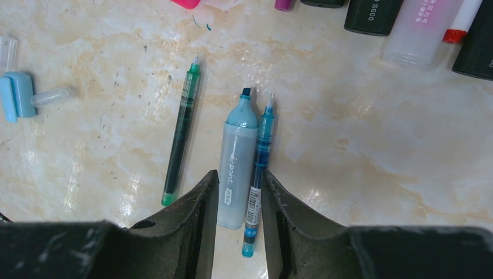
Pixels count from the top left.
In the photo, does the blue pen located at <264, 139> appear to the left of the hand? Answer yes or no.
No

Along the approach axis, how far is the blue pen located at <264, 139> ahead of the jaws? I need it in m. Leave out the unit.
0.028

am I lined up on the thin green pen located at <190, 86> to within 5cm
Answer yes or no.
Yes

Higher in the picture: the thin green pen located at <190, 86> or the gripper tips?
The thin green pen located at <190, 86>

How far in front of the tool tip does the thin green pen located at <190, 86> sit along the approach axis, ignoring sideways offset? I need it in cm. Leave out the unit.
6.2

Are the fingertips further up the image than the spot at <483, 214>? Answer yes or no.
Yes

